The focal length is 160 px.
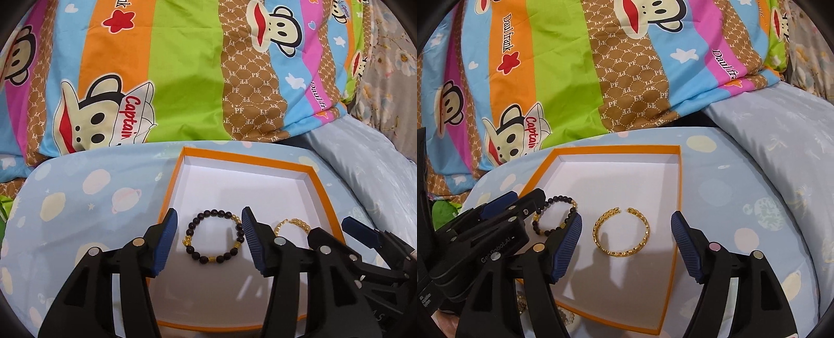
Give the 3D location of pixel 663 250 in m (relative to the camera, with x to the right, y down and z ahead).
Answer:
(0.036, 0.073, 0.140)

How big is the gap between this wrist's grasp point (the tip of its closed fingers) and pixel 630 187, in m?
0.08

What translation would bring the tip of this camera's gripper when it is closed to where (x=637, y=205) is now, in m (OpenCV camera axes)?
(0.012, -0.002, 0.055)

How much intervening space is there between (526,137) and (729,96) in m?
0.47

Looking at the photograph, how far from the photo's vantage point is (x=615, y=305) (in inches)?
4.32

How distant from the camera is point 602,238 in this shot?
0.530 feet

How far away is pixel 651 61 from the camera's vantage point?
0.923ft

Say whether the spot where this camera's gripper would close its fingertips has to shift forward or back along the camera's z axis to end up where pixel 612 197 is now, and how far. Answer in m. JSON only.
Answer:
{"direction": "forward", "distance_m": 0.070}

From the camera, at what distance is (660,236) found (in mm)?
152

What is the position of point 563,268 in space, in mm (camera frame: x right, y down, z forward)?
(-34, 50, 72)

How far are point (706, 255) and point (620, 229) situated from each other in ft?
0.36

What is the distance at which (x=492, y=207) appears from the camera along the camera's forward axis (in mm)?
130

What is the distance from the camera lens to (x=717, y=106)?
0.832 feet

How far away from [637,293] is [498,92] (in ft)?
1.54

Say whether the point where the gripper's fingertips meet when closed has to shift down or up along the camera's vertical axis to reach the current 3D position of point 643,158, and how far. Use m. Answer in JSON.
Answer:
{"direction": "up", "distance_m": 0.060}

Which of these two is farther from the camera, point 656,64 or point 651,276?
point 656,64

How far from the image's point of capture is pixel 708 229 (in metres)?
0.14

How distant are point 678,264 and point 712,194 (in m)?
0.09

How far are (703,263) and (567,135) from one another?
1.022 feet

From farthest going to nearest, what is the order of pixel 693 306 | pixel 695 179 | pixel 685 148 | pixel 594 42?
pixel 594 42 > pixel 685 148 > pixel 695 179 > pixel 693 306

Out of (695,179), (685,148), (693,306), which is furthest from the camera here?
(685,148)

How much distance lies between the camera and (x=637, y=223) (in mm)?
168

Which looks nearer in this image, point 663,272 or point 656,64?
point 663,272

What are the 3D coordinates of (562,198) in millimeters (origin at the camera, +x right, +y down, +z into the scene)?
(-87, 32, 208)

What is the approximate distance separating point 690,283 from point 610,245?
0.290ft

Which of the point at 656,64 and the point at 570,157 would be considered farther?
the point at 656,64

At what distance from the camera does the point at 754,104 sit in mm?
238
